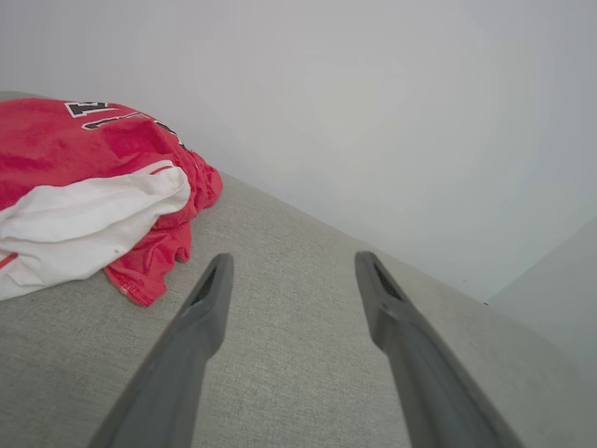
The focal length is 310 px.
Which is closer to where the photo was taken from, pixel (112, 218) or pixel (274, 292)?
Pixel (112, 218).
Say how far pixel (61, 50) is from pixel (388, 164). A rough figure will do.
60 centimetres.
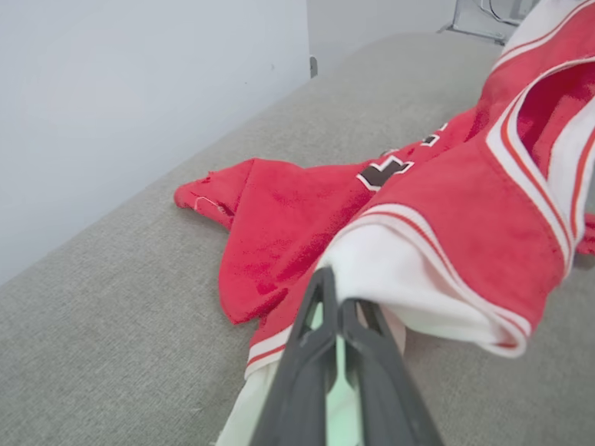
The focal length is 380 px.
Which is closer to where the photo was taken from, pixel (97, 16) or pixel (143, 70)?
Pixel (97, 16).
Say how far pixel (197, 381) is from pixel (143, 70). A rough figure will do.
39 centimetres.
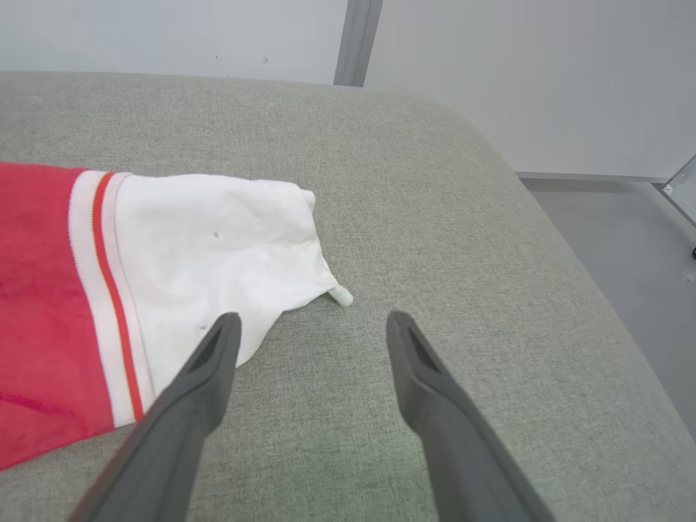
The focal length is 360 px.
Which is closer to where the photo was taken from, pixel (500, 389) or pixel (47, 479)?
Pixel (47, 479).
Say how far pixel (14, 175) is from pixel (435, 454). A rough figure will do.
17 centimetres.
